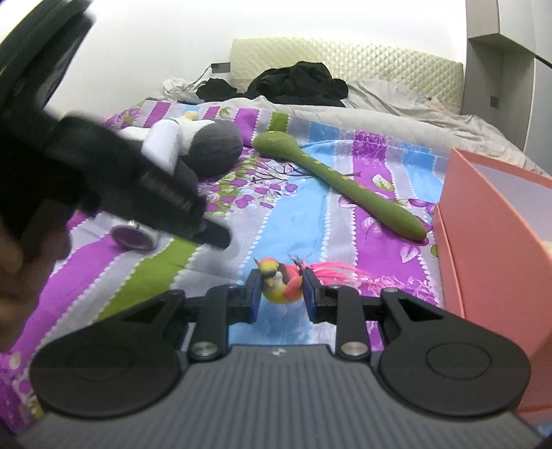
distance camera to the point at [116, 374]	4 cm
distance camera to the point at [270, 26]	165 cm
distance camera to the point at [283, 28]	164 cm
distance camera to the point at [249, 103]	70 cm
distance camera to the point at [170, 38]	155 cm
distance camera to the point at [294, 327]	19 cm
